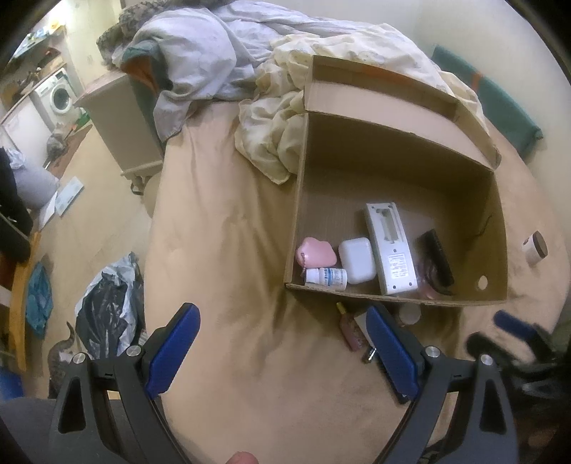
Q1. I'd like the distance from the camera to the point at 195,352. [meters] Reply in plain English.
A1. Approximately 0.213 metres.

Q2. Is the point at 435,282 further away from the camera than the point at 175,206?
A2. No

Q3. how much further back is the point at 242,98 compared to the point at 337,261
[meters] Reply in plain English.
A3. Around 0.176 metres, I think.

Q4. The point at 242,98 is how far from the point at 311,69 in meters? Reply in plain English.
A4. Just about 0.246 metres.

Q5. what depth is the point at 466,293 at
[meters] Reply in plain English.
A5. Maybe 0.240 metres.

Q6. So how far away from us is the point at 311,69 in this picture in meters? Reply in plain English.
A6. The depth is 0.261 metres.

